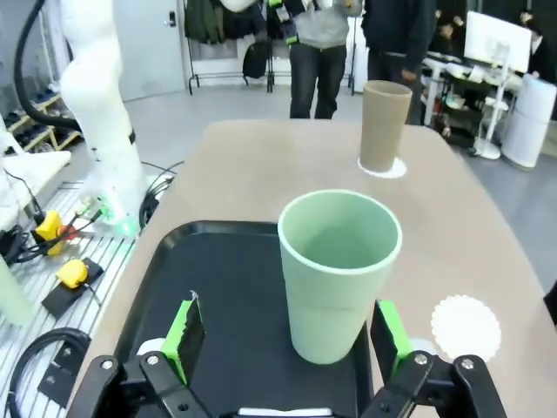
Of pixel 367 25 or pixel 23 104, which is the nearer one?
pixel 23 104

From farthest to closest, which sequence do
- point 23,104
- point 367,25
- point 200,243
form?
point 367,25 → point 23,104 → point 200,243

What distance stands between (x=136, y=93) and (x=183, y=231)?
4.146m

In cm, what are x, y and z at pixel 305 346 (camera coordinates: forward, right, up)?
(27.6, 2.3, -11.6)

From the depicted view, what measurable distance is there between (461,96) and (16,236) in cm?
312.5

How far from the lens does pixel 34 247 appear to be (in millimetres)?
580

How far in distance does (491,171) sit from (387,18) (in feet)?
5.182

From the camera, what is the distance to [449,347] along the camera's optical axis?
0.297m

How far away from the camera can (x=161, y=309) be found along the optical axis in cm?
34.5

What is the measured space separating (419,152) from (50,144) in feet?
10.594

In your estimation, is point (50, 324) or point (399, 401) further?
point (50, 324)

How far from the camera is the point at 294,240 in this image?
0.251 metres

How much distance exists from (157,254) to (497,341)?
1.463ft

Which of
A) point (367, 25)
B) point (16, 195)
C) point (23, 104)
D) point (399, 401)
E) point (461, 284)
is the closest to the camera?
point (399, 401)

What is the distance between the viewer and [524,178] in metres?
2.181

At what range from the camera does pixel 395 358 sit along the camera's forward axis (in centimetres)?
9.7

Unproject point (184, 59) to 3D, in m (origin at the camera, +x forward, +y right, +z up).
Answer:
(3.566, -1.214, 2.054)

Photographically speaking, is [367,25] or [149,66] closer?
[367,25]

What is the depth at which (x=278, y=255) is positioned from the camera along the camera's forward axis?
41.1cm

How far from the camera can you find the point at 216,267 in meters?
0.396

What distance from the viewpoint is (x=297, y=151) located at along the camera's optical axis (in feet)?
2.093

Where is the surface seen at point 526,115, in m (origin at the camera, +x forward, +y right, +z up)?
(2.049, 2.161, 0.917)

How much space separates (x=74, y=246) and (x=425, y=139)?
2.845 ft
